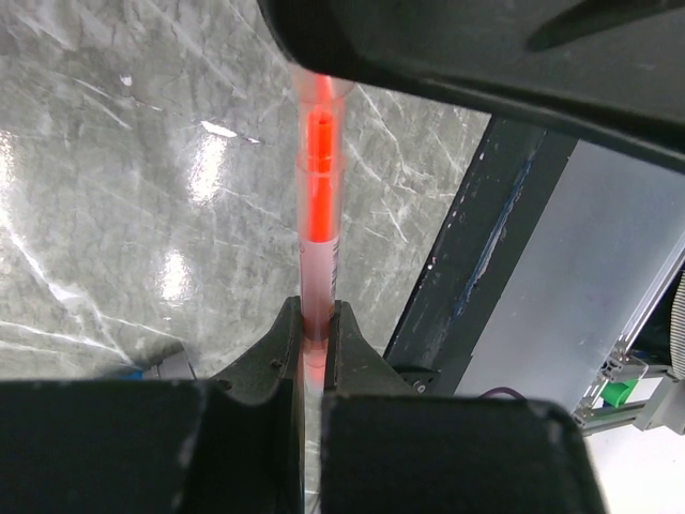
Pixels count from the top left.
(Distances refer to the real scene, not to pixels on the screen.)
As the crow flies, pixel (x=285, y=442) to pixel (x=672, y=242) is 762 millimetres.
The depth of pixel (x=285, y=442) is 63 millimetres.
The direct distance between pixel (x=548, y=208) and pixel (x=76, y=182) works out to 406 millimetres.
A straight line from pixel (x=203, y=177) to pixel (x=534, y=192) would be 308 millimetres long.
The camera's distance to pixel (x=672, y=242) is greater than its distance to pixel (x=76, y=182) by 413 millimetres.
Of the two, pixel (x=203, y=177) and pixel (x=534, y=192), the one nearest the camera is pixel (x=203, y=177).
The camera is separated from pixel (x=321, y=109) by 70 millimetres.
